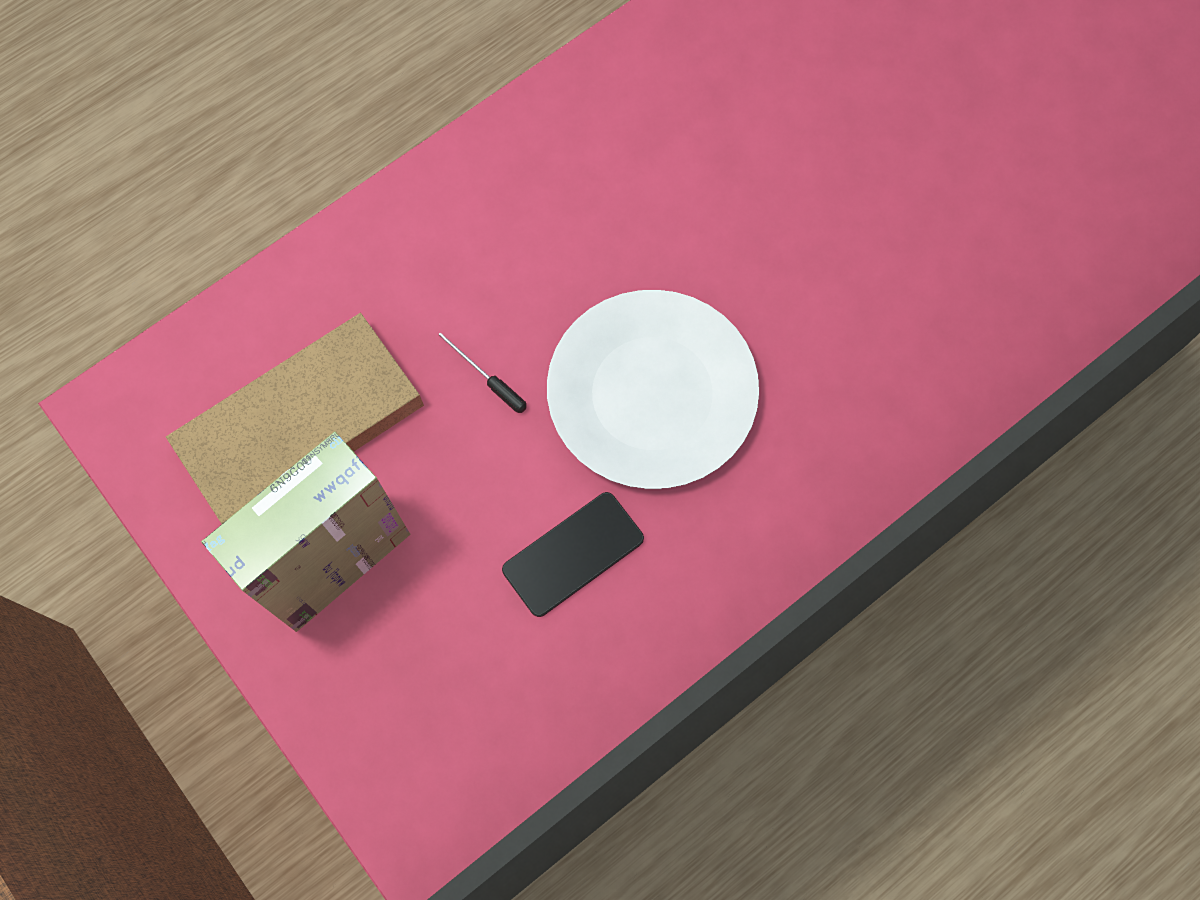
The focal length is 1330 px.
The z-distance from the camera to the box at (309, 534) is 1.25 m.
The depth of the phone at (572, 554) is 1.46 m.
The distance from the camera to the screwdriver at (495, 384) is 1.52 m.
